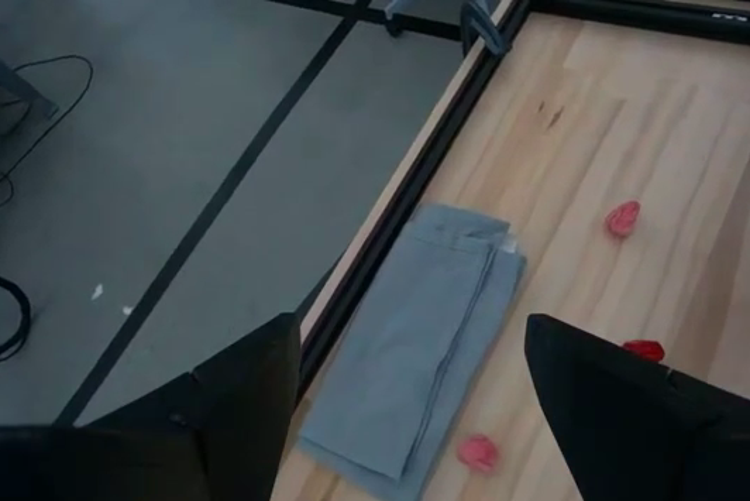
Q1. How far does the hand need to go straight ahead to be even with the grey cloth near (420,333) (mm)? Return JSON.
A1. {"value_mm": 253}

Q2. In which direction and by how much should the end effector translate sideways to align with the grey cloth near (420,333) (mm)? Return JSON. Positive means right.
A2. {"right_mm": 31}

